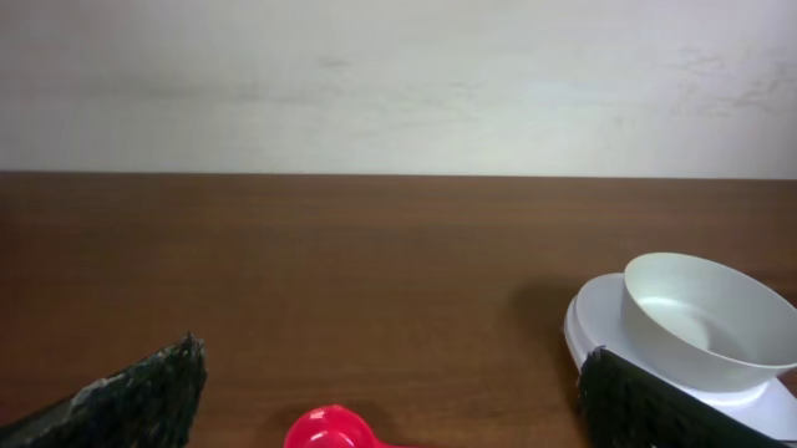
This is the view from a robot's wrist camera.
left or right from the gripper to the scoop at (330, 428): left
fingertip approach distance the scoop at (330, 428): 11.5 centimeters
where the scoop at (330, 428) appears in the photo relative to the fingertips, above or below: below
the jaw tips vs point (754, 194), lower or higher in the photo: lower
